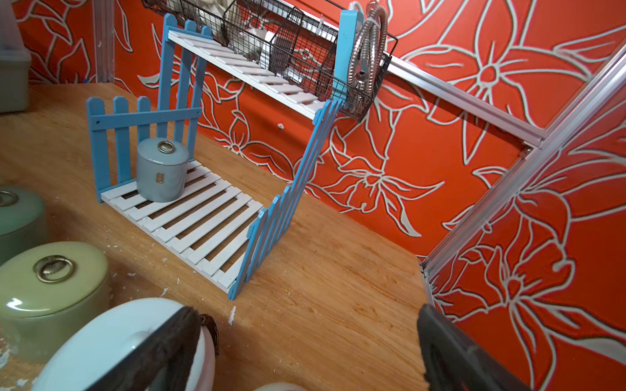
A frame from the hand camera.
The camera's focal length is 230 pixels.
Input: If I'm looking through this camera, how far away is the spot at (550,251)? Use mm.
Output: The camera is 419 millimetres from the spot at (550,251).
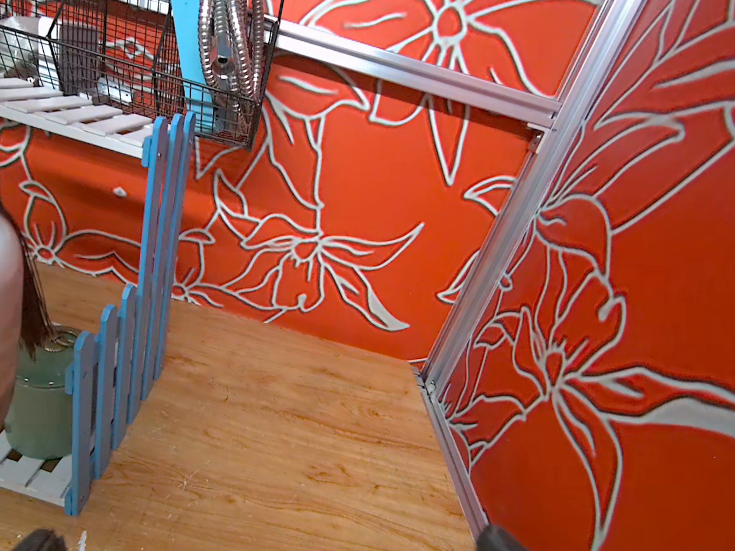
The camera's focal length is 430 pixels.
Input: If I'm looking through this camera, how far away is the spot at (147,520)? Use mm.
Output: The camera is 329 millimetres from the spot at (147,520).
